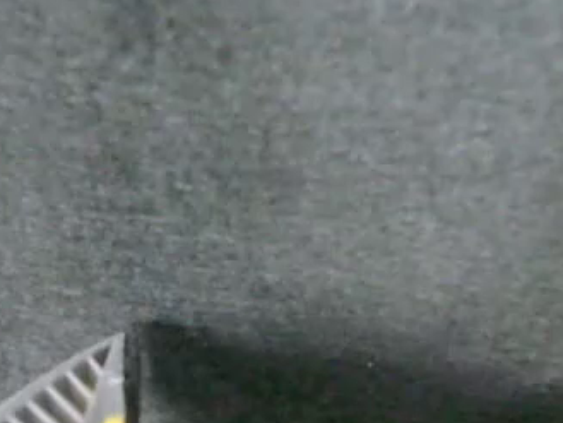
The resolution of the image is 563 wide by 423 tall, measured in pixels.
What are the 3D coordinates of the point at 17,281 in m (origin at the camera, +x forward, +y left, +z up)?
(0.168, 0.059, -0.016)

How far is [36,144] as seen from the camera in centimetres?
15.0

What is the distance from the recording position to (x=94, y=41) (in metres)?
0.14

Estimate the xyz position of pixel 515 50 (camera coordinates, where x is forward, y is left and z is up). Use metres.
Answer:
(0.128, -0.036, 0.025)

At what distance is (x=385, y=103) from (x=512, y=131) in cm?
2.1

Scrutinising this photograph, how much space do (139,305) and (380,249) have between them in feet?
0.17

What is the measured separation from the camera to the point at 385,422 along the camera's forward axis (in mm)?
169

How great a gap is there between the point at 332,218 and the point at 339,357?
3.2 centimetres

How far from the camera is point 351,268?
0.500 feet

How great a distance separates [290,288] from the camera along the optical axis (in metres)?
0.16

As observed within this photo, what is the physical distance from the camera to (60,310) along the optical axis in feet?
0.56

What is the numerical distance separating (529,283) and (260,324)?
0.05 meters

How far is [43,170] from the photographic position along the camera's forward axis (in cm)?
15.2

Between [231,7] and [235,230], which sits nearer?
[231,7]

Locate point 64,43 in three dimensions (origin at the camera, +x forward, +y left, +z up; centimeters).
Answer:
(13.8, 3.9, 3.0)

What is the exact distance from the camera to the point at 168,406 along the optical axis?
0.18m

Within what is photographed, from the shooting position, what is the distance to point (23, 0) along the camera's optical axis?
0.14m

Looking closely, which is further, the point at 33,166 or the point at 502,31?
the point at 33,166

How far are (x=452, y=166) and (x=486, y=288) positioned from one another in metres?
0.03

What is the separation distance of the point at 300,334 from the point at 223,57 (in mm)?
60
